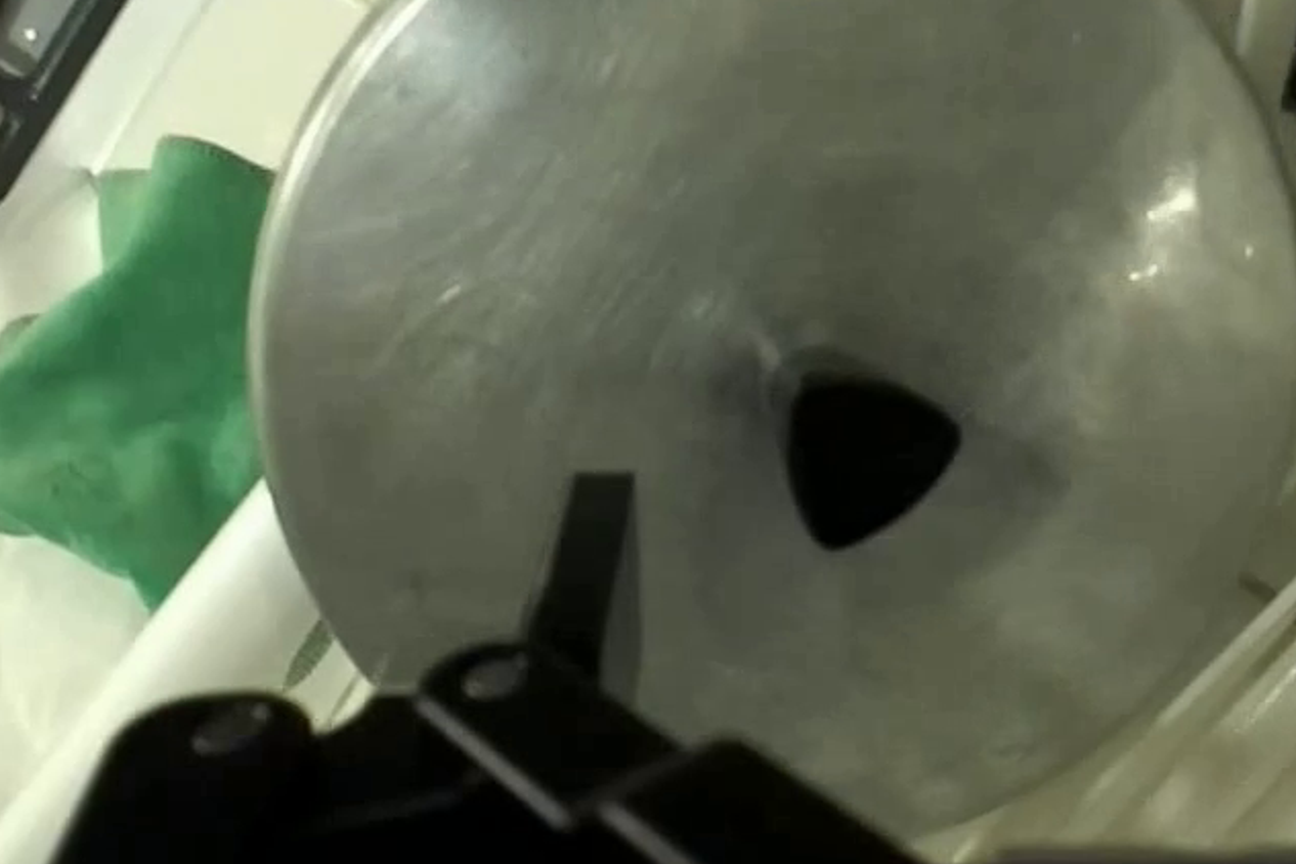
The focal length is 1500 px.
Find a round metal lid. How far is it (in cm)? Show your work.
Location: (781, 216)
Endpoints: (292, 154), (1289, 444)
Span in the image = sqrt((1289 - 292)^2 + (444 - 154)^2) = 1038 px
Physical span ≈ 15.0 cm
Distance from the camera = focal length * physical span / span in the image = 1500 * 15.0 / 1038 = 21.7 cm
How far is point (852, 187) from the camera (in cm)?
20.6
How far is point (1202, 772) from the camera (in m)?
0.26
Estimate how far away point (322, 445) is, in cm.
20.2
